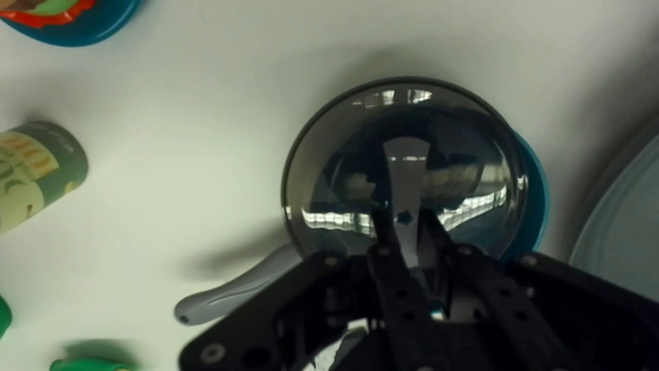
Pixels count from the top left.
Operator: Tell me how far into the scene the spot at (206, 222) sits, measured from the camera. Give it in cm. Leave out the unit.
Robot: 23.7
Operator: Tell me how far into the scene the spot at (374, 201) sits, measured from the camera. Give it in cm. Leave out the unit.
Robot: 17.4
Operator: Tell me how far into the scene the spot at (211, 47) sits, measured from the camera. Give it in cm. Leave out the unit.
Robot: 19.5
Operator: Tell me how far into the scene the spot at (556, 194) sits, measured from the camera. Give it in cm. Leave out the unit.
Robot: 20.9
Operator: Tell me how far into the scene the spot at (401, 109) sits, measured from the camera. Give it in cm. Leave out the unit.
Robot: 16.7
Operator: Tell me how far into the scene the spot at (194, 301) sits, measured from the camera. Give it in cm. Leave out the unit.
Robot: 22.9
